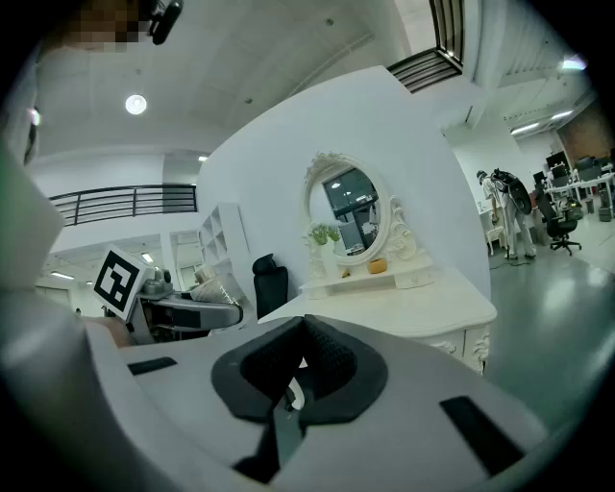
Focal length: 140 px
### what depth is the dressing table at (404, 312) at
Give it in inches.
About 15.8 in from the camera.

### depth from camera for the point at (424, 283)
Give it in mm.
I'd estimate 495 mm.

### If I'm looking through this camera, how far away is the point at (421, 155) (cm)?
53.7 cm from the camera.

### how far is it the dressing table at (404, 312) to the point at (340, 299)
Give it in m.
Around 0.359 m.

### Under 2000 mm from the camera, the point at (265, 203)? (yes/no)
Yes

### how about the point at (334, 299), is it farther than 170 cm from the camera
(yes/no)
No

